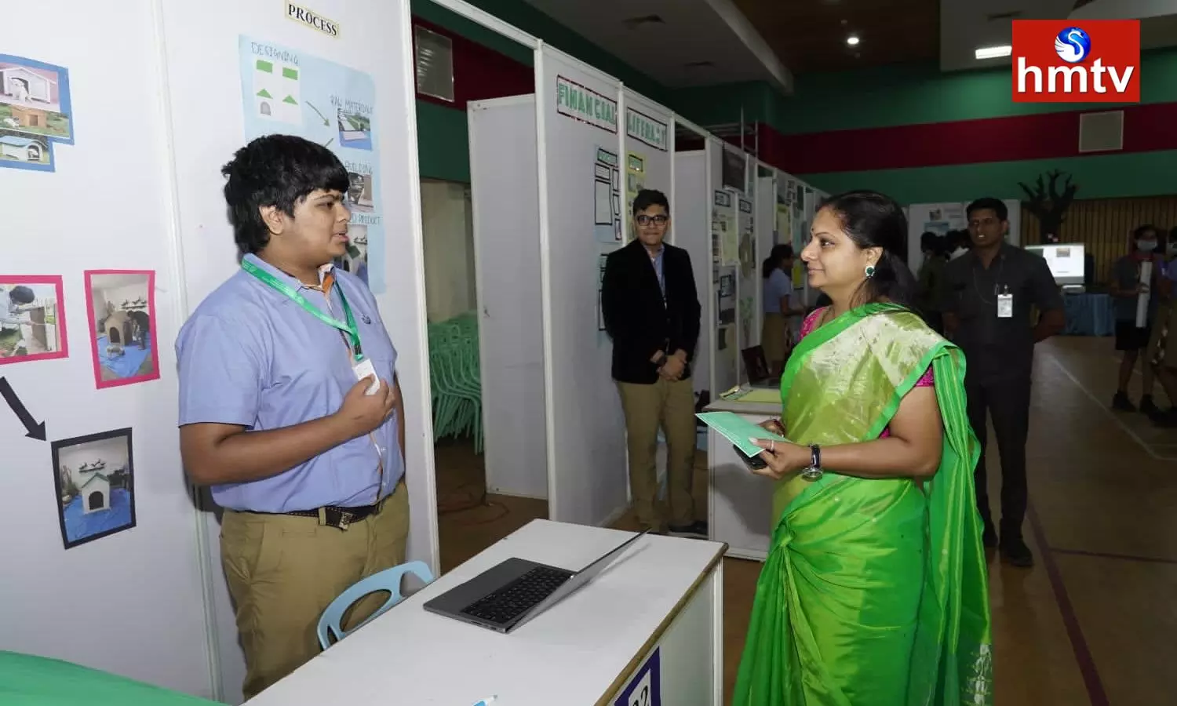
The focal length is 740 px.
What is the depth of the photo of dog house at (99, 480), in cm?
140.4
